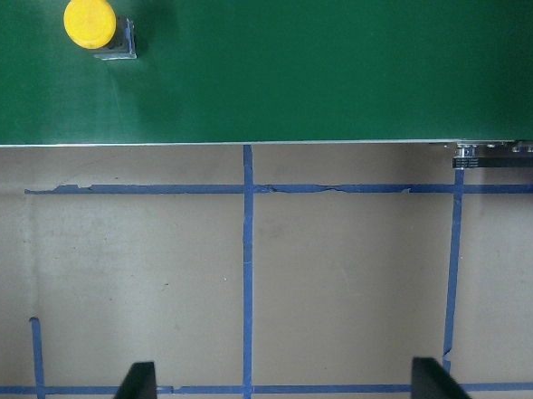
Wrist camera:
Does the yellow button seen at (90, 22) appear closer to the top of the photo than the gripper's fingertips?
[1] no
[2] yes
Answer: [2]
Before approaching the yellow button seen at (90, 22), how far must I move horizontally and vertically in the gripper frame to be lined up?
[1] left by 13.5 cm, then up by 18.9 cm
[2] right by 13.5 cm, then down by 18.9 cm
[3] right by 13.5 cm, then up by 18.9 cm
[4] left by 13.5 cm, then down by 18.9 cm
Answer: [1]
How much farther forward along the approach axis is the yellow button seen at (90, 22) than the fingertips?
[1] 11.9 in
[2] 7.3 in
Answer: [2]
